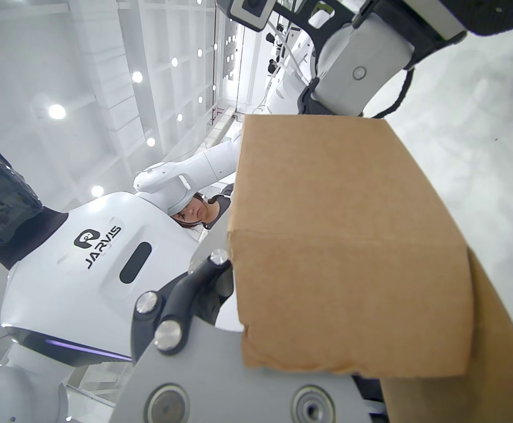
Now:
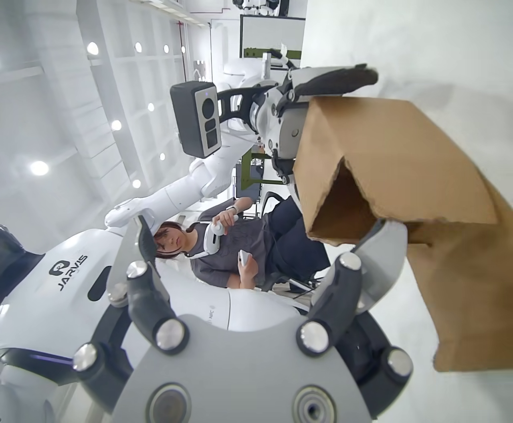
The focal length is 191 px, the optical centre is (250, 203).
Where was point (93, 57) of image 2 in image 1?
[121, 1]
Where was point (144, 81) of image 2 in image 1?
[171, 33]
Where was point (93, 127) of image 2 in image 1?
[114, 76]
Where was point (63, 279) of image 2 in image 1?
[92, 254]
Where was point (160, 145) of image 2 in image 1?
[179, 105]
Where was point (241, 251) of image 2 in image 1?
hidden
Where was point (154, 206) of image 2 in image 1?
[192, 173]
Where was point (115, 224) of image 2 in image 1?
[146, 189]
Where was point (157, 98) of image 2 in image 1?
[182, 53]
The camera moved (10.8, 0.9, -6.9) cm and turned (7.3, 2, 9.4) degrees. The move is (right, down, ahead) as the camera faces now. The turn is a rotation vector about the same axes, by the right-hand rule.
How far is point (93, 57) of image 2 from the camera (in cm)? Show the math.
Same point in image 1: (121, 1)
Lens distortion: too large to triangulate
Depth ≈ 399.0 cm
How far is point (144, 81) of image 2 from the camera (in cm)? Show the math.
Same point in image 1: (171, 33)
Lens distortion: too large to triangulate
Depth ≈ 511.8 cm
